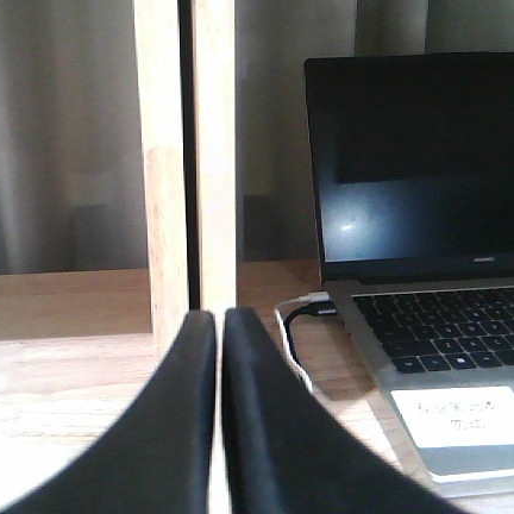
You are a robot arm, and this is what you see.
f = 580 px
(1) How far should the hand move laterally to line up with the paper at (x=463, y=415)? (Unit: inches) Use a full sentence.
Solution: Seen from the wrist camera, the paper at (x=463, y=415) is offset from the fingertips by 6.3in right.
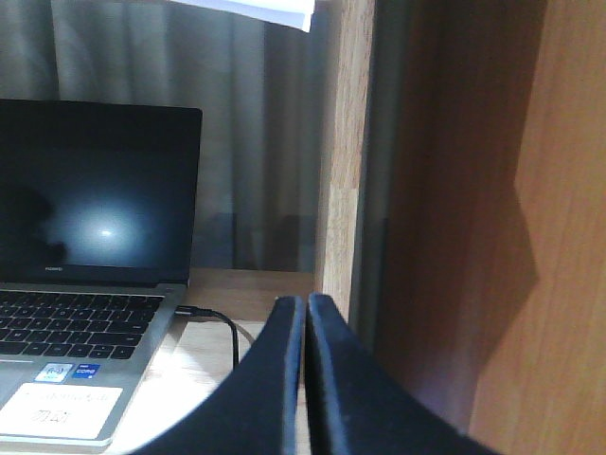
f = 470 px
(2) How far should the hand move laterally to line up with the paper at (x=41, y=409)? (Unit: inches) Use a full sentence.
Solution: Seen from the wrist camera, the paper at (x=41, y=409) is offset from the fingertips by 7.6in left.
